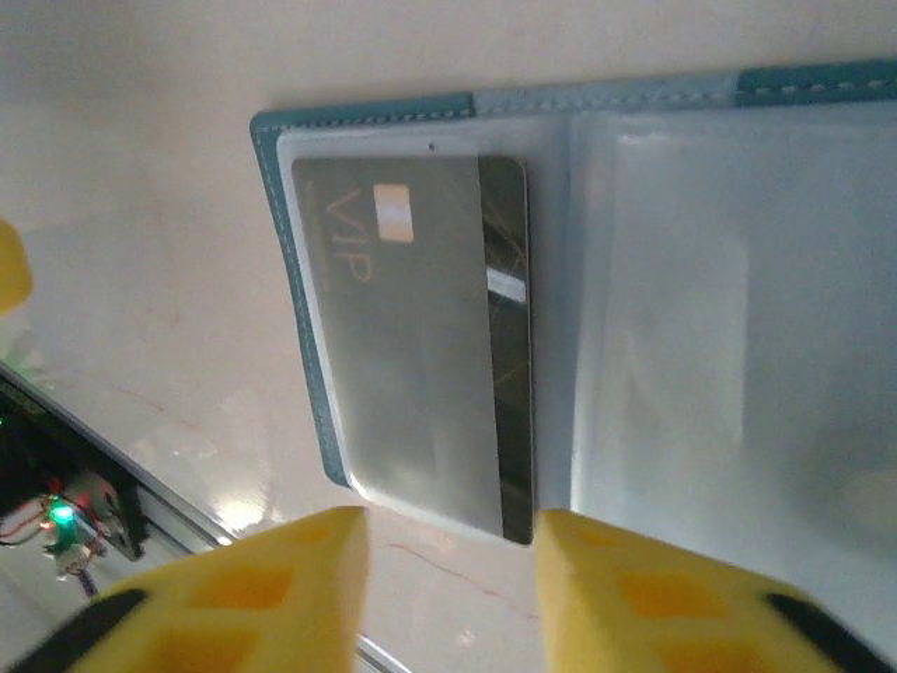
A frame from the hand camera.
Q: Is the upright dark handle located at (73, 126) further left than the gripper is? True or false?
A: not in frame
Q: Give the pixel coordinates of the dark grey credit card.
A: (407, 337)
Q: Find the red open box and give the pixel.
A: not in the image
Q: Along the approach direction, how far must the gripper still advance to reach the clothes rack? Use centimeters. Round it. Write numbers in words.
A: clothes rack not found
